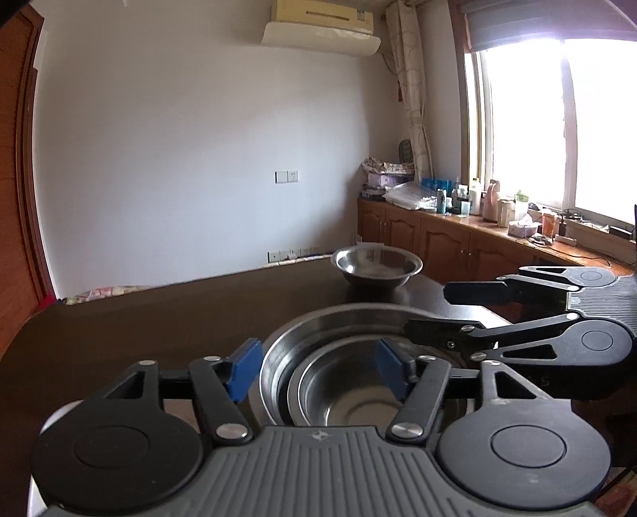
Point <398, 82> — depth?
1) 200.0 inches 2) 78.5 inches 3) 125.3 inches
2)
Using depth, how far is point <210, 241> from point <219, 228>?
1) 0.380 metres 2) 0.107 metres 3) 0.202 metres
2)
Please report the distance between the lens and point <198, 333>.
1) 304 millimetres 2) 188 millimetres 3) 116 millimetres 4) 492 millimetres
1)
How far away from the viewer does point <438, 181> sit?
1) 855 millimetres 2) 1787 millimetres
2)
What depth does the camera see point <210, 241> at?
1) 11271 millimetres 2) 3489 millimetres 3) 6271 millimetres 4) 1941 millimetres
4)
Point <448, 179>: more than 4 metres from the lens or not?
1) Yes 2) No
2)
